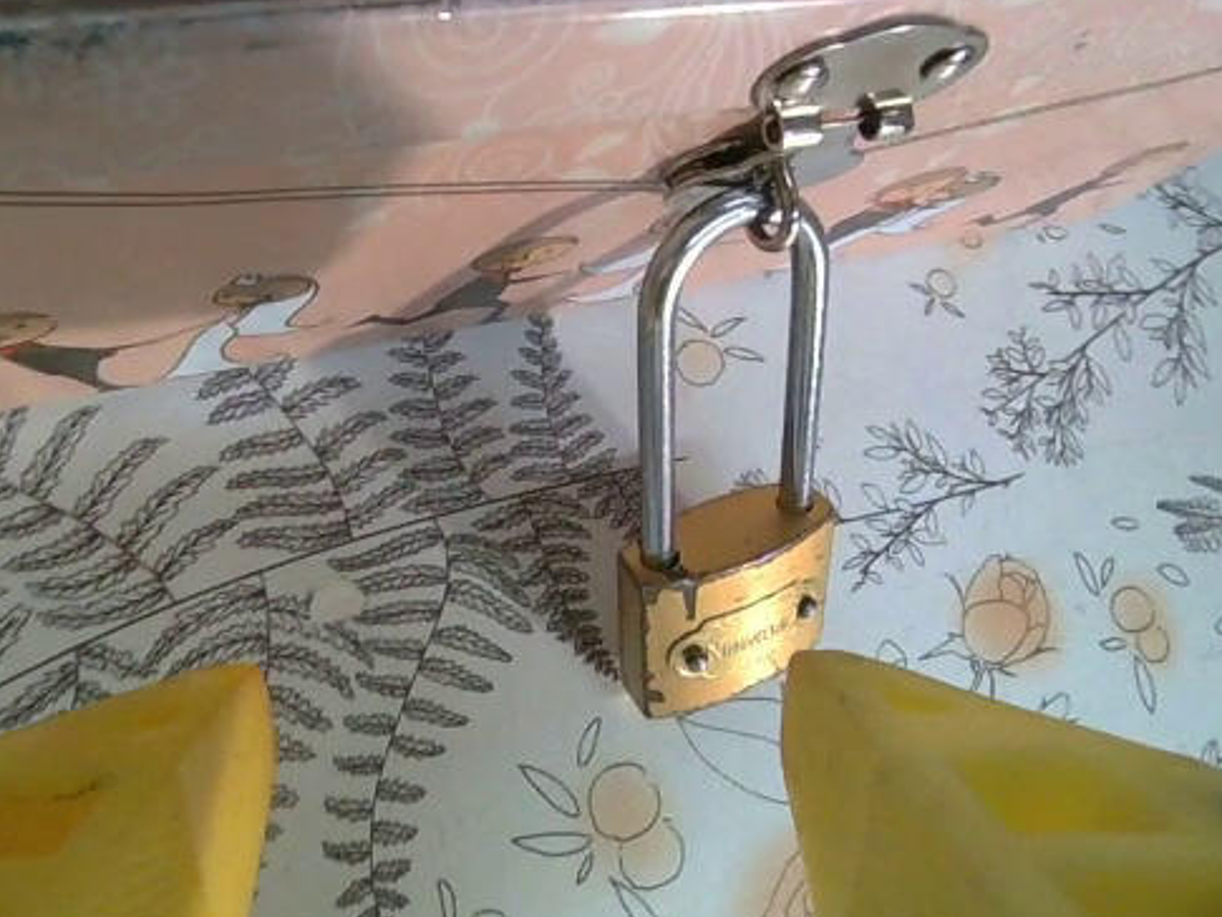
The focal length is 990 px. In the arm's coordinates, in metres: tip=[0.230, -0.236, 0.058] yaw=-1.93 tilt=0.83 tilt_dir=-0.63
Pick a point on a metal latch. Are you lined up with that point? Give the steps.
Metal latch: pixel (867, 71)
Spot straight below the gripper: (437, 706)
Gap right in the image ≈ 0.022 m
Gap up in the image ≈ 0.052 m
Image right, in the arm's axes = (cos(yaw), sin(yaw)) = (cos(-1.93), sin(-1.93)) = (-0.352, -0.936)
Image up, in the arm's axes = (-sin(yaw), cos(yaw)) = (0.936, -0.352)
Move = gap right · image right + gap up · image up = 0.022 · (-0.352, -0.936) + 0.052 · (0.936, -0.352) = (0.041, -0.039) m
Goal = tip + move = (0.230, -0.236) + (0.041, -0.039) = (0.271, -0.275) m
Length of the move = √(0.041² + (-0.039)²) = 0.057 m
Lined up (within 0.02 m)? 0.057 ≥ 0.02, so no
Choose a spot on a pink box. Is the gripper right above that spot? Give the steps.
Pink box: pixel (200, 248)
Spot straight below the gripper: (437, 706)
Gap right in the image ≈ -0.033 m
Gap up in the image ≈ 0.041 m
Image right, in the arm's axes = (cos(yaw), sin(yaw)) = (cos(-1.93), sin(-1.93)) = (-0.352, -0.936)
Image up, in the arm's axes = (-sin(yaw), cos(yaw)) = (0.936, -0.352)
Move = gap right · image right + gap up · image up = -0.033 · (-0.352, -0.936) + 0.041 · (0.936, -0.352) = (0.050, 0.016) m
Goal = tip + move = (0.230, -0.236) + (0.050, 0.016) = (0.280, -0.220) m
Length of the move = √(0.050² + 0.016²) = 0.052 m
Lined up (within 0.02 m)? 0.052 ≥ 0.02, so no
